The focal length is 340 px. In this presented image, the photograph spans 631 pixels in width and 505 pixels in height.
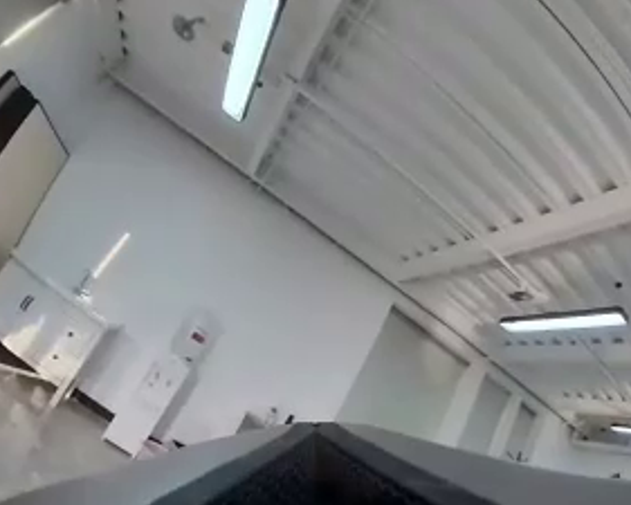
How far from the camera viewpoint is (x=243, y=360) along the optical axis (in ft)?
10.76

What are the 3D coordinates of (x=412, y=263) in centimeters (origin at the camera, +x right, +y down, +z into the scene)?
(108.0, 12.4, 369.7)

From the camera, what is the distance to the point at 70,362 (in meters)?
2.30

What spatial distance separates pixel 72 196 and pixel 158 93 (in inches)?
57.24

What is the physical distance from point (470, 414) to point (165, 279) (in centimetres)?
420.4

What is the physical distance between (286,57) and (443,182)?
1.54 m

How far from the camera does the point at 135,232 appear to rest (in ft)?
10.41

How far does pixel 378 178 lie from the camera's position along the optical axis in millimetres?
2932

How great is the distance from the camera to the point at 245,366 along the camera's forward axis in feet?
10.74

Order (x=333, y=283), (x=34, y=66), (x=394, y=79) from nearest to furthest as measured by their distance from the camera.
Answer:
(x=394, y=79) → (x=34, y=66) → (x=333, y=283)

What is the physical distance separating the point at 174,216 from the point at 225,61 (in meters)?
1.62

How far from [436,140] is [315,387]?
2703 millimetres

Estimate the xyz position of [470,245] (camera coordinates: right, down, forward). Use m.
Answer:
(1.409, -0.065, 2.920)

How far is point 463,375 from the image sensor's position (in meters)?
4.46

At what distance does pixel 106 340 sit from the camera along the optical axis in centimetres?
284.6

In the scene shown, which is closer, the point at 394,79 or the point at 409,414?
the point at 394,79

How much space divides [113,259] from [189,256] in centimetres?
76.2

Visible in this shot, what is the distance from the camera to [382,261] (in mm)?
3932

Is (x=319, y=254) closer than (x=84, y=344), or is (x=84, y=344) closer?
(x=84, y=344)

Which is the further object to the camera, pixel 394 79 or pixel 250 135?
pixel 250 135

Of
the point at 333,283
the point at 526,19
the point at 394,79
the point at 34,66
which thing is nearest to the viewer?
the point at 526,19

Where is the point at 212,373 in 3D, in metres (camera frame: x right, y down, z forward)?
(-1.019, 1.197, 3.140)

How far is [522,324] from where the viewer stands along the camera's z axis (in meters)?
2.92
